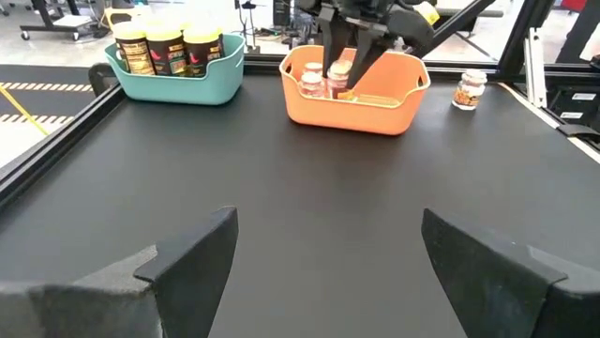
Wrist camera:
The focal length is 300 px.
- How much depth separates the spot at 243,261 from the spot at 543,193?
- 8.5 cm.
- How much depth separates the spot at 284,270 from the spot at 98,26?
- 311.6 cm.
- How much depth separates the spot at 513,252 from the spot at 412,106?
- 33.7 cm.
